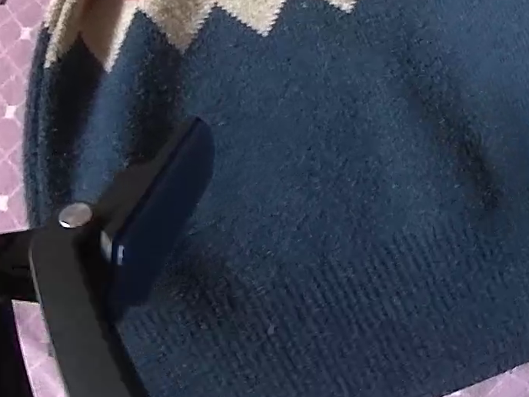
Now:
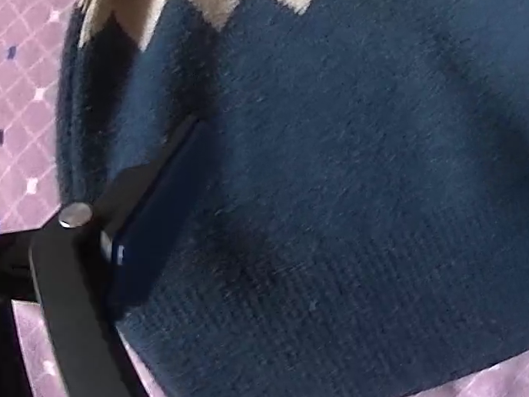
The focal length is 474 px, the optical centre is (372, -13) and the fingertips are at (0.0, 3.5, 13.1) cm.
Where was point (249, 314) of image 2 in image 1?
[209, 336]
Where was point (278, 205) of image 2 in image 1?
[238, 230]
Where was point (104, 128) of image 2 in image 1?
[69, 149]
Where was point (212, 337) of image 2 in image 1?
[173, 358]
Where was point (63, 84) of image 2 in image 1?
[30, 104]
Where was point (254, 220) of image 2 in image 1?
[214, 245]
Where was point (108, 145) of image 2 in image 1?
[72, 167]
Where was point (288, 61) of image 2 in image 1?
[251, 85]
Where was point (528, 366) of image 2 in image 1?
[491, 392]
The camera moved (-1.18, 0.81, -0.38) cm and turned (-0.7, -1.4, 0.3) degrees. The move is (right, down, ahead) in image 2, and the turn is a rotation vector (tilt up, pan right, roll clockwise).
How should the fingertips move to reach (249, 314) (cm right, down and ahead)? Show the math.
Same point in image 1: (209, 336)
Lens distortion: too large to triangulate
Estimated depth ≈ 14.3 cm
Right of the camera ≈ -4.6 cm
Down from the camera ≈ 12.3 cm
Offset = (right, down, depth) − fingertips = (-4.6, 12.3, 14.3) − (0.0, 3.5, 13.1) = (-4.6, 8.8, 1.2) cm
Would the fingertips close on that exact spot? no
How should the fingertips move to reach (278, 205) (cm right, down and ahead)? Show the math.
Same point in image 1: (238, 230)
Lens distortion: too large to triangulate
Estimated depth ≈ 17.4 cm
Right of the camera ≈ -3.8 cm
Down from the camera ≈ 8.8 cm
Offset = (right, down, depth) − fingertips = (-3.8, 8.8, 17.4) − (0.0, 3.5, 13.1) = (-3.8, 5.3, 4.3) cm
Would the fingertips close on that exact spot? no
